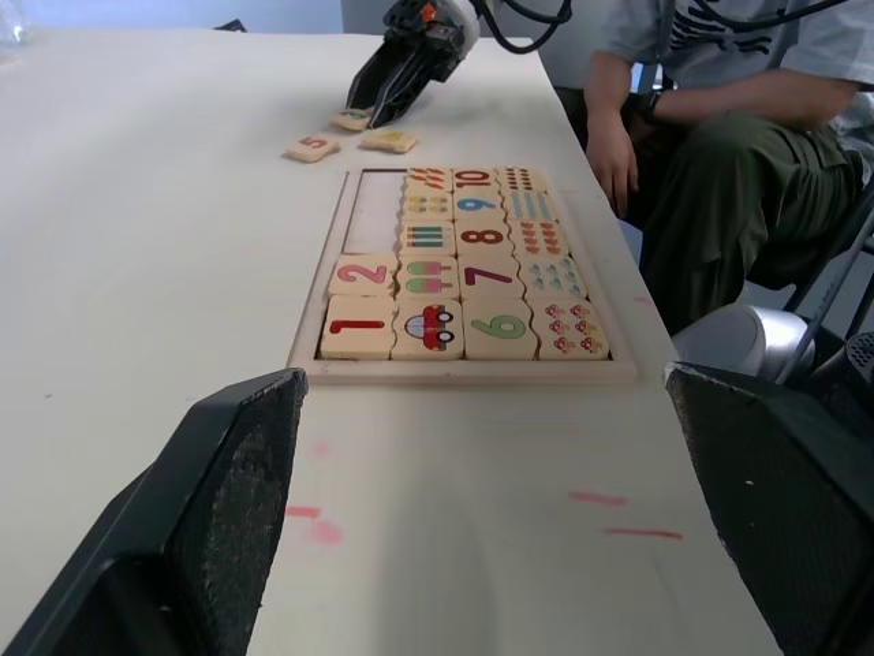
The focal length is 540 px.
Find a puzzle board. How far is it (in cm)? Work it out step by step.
Pixel: (456, 279)
Edge pixels: (316, 275), (596, 275)
Apparent span = 596 - 316 = 280 px
True span: about 13.5 cm
Distance = focal length * true span / apparent span = 540 * 13.5 / 280 = 26.0 cm
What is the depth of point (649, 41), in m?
0.940
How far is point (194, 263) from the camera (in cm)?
26.6
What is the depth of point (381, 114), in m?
0.425
